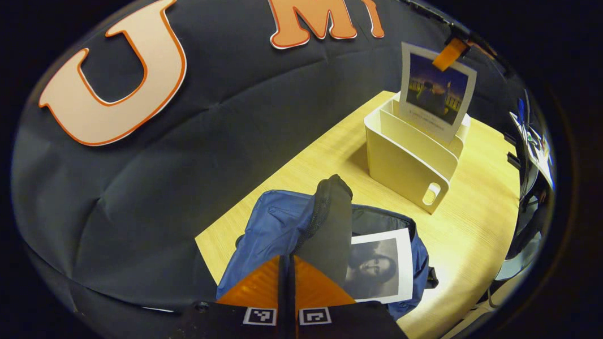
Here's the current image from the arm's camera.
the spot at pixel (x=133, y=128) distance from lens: 0.196 m
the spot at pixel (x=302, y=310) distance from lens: 0.057 m
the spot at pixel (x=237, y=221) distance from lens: 0.485 m
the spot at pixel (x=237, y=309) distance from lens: 0.053 m
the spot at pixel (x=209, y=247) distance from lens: 0.439 m
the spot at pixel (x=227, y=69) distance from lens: 0.275 m
